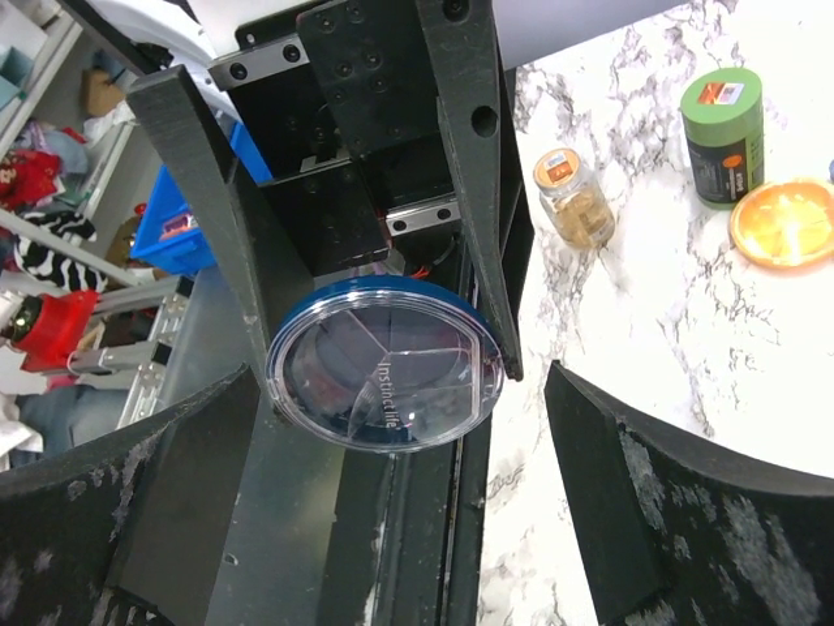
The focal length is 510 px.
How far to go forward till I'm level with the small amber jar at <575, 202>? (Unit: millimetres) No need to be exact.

263mm.

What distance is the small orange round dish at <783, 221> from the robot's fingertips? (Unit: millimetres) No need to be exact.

379mm.

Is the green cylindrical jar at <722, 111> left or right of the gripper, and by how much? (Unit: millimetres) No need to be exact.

213mm to the right.

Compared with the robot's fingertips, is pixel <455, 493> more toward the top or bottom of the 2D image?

Bottom.

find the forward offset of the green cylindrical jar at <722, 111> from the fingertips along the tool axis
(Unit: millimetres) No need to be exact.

245mm.

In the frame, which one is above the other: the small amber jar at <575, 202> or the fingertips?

The small amber jar at <575, 202>.

